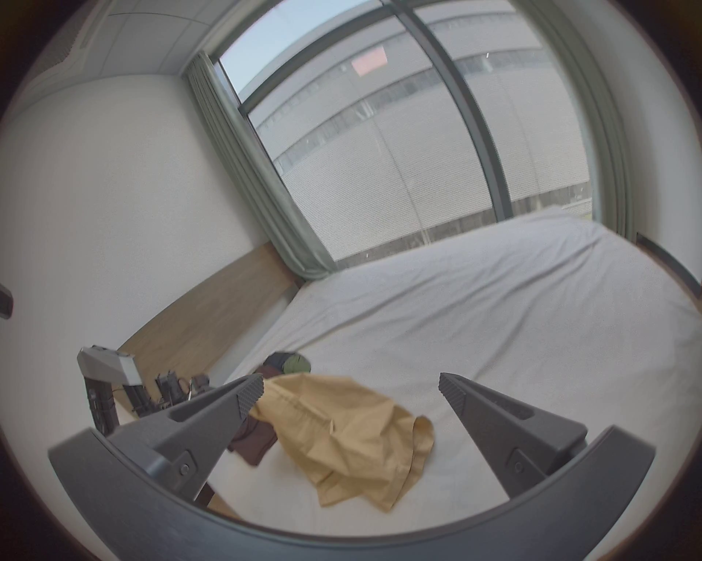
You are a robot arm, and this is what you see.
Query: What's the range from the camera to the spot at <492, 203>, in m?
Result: About 1.022 m from the camera.
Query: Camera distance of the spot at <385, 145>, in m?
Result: The spot at <385, 145> sits about 1.065 m away.
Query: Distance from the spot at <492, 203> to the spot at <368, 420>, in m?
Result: Approximately 1.389 m.
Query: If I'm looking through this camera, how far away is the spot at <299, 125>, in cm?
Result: About 111.0 cm from the camera.
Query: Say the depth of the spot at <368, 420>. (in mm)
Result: I'd say 338 mm.
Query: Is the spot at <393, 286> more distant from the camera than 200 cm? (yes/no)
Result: no
